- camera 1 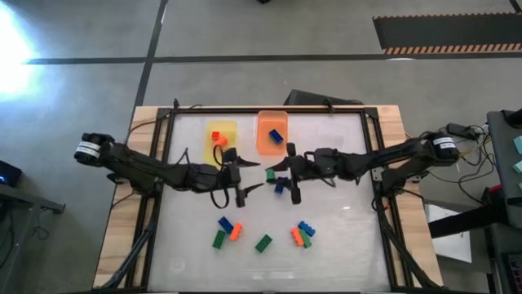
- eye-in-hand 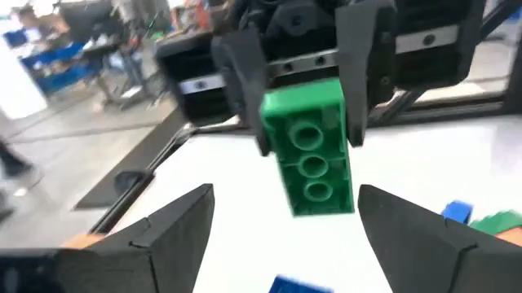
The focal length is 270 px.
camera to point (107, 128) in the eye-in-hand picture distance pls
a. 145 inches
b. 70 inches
a
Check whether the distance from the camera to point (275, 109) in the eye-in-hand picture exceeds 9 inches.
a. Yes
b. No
b
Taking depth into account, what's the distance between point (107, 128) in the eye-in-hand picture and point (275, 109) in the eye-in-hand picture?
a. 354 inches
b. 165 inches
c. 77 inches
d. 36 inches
b
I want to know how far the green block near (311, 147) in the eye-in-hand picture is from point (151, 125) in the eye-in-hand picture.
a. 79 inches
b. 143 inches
b
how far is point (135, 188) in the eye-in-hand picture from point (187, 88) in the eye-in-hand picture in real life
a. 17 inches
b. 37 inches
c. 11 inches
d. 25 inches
a
